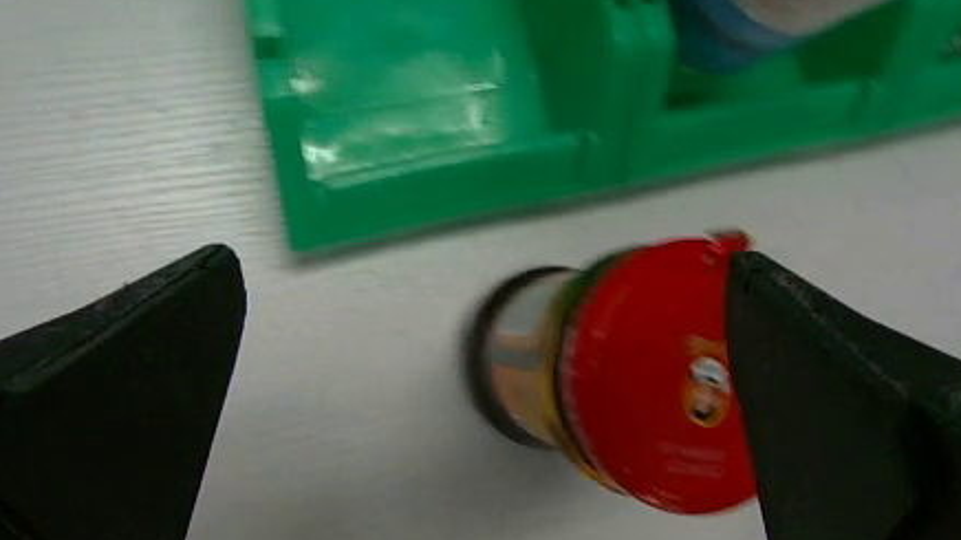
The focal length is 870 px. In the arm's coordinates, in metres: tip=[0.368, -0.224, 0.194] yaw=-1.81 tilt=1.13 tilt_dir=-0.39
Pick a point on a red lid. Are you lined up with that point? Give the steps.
Red lid: at (646, 378)
Spot straight below the gripper: (355, 320)
Offset right in the picture: about 0.052 m
Offset up in the picture: about -0.019 m
Picture right, in the arm's axes = (cos(yaw), sin(yaw)) = (cos(-1.81), sin(-1.81)) = (-0.237, -0.972)
Picture up, in the arm's axes = (-sin(yaw), cos(yaw)) = (0.972, -0.237)
Move = offset right * picture right + offset up * picture up = 0.052 * (-0.237, -0.972) + (-0.019) * (0.972, -0.237) = (-0.031, -0.046) m
Goal = tip + move = (0.368, -0.224) + (-0.031, -0.046) = (0.337, -0.270) m
Distance to move = sqrt((-0.031)^2 + (-0.046)^2) = 0.055 m
Lined up (within 0.02 m)? 0.055 >= 0.02, so no
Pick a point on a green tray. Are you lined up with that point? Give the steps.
Green tray: at (461, 25)
Spot straight below the gripper: (355, 320)
Offset right in the picture: about 0.036 m
Offset up in the picture: about 0.117 m
Picture right, in the arm's axes = (cos(yaw), sin(yaw)) = (cos(-1.81), sin(-1.81)) = (-0.237, -0.972)
Picture up, in the arm's axes = (-sin(yaw), cos(yaw)) = (0.972, -0.237)
Move = offset right * picture right + offset up * picture up = 0.036 * (-0.237, -0.972) + 0.117 * (0.972, -0.237) = (0.105, -0.063) m
Goal = tip + move = (0.368, -0.224) + (0.105, -0.063) = (0.473, -0.287) m
Distance to move = sqrt(0.105^2 + (-0.063)^2) = 0.122 m
Lined up (within 0.02 m)? 0.122 >= 0.02, so no
